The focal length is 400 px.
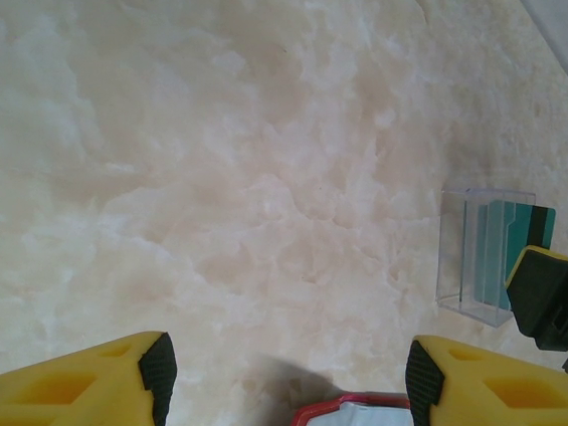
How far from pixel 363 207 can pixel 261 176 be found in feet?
0.297

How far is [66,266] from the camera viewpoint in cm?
18.2

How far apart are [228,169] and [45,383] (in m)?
0.167

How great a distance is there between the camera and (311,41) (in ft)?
0.839

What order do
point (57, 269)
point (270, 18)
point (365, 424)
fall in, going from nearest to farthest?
point (57, 269)
point (270, 18)
point (365, 424)

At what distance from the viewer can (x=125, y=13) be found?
0.190 meters

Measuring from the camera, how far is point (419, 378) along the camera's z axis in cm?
8.6

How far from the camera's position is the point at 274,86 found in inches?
9.51

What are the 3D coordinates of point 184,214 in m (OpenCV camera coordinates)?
(-0.053, 0.001, 0.213)

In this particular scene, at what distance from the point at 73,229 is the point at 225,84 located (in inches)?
4.34

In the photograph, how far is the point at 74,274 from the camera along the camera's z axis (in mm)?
184

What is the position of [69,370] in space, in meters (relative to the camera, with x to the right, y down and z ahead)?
(-0.039, 0.028, 0.071)

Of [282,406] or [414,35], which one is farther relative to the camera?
[414,35]

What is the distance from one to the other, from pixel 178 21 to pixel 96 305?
0.150 m

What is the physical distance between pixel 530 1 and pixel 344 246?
373 millimetres

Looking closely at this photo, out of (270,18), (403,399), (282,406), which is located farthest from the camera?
(403,399)

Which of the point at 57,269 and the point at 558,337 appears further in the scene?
the point at 558,337

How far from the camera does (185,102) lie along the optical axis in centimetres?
21.0

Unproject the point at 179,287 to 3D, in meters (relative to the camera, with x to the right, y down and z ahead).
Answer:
(-0.056, 0.040, 0.214)

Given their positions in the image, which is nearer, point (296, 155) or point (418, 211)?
point (296, 155)

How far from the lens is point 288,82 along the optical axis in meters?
0.247

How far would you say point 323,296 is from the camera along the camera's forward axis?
27.3 centimetres
